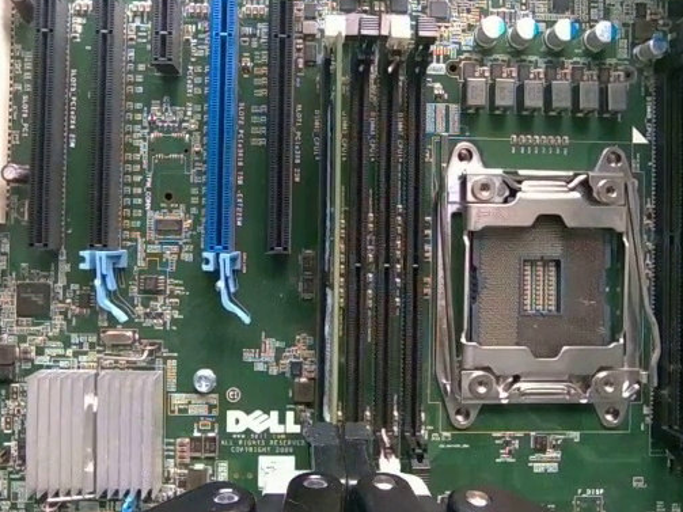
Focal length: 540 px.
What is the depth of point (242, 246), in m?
0.194
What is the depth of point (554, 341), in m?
0.194
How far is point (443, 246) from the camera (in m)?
0.193
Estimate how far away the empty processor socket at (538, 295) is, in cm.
19.4
